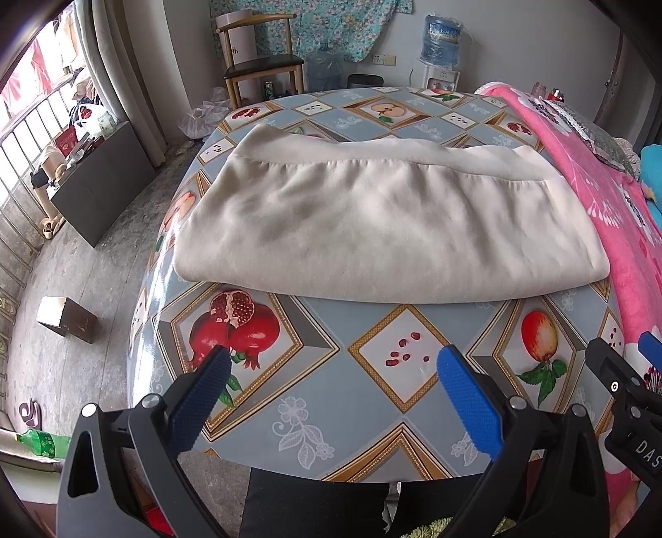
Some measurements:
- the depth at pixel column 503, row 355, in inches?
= 6.9
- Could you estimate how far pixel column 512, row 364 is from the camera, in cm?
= 17.1
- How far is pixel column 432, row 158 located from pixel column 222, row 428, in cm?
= 33.5
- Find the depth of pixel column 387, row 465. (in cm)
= 14.6
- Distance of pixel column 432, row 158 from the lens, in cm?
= 25.0
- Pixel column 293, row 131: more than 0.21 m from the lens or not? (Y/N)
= Y
